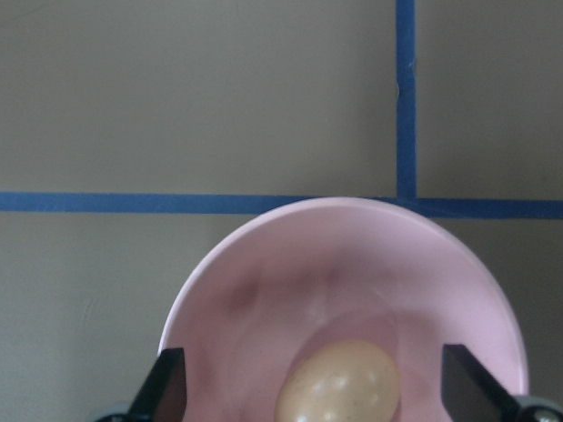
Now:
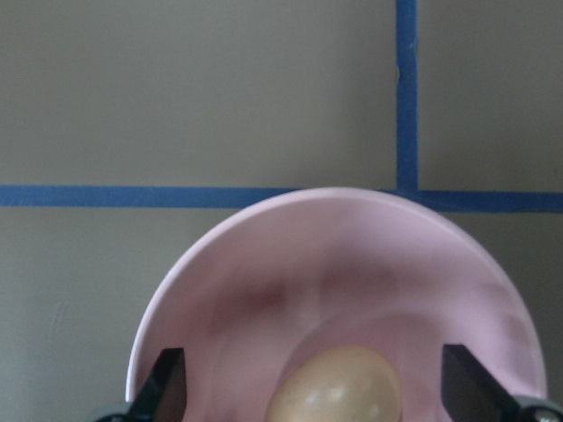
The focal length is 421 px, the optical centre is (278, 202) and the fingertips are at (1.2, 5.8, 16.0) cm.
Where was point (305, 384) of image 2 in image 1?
[312, 373]
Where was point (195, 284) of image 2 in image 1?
[213, 282]
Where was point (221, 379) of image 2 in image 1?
[236, 371]
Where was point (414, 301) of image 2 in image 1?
[412, 300]
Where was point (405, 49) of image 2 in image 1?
[404, 69]
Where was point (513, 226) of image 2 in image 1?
[503, 231]
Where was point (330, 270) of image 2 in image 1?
[336, 270]
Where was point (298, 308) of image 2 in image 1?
[308, 305]
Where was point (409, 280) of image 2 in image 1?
[408, 281]
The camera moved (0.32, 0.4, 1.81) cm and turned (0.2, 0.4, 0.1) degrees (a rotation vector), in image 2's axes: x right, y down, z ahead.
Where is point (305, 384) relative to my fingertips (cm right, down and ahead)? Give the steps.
In image 1: (312, 373)
Lens distortion: small
Corrected for the turn = (312, 373) rotated by (-0.2, -0.4, -0.1) degrees = (309, 375)
Parallax in y = 375 − 384 = -9 px, too small to triangulate
Depth by eye ≈ 17.4 cm
Right of the camera = (x − centre x) × depth ÷ focal length = (305 − 278) × 17.4 ÷ 421 = 1.1 cm
Down from the camera = (y − centre y) × depth ÷ focal length = (384 − 202) × 17.4 ÷ 421 = 7.5 cm
From the fingertips = (right, down, depth) − fingertips = (1.1, 7.5, 17.4) − (1.2, 5.8, 16.0) = (-0.1, 1.7, 1.4) cm
Would the fingertips close on that exact spot? maybe
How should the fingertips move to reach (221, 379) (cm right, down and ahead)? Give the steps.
In image 1: (236, 371)
Lens distortion: small
Corrected for the turn = (236, 371) rotated by (-0.2, -0.4, -0.1) degrees = (233, 373)
Parallax in x = 233 − 221 = 12 px
Pixels from centre = 233 − 278 = -45 px
Depth = (focal length × move right − pixels from centre × move ahead) ÷ parallax = (421 × 0.32 − (-45) × 1.81) ÷ 12 = (134.72 − (-81.45)) ÷ 12 = 216.17 ÷ 12 = 18.0 cm
Right of the camera = (x − centre x) × depth ÷ focal length = (221 − 278) × 18.0 ÷ 421 = -2.4 cm
Down from the camera = (y − centre y) × depth ÷ focal length = (379 − 202) × 18.0 ÷ 421 = 7.6 cm
From the fingertips = (right, down, depth) − fingertips = (-2.4, 7.6, 18.0) − (1.2, 5.8, 16.0) = (-3.6, 1.8, 2.0) cm
Would the fingertips close on that exact spot? no
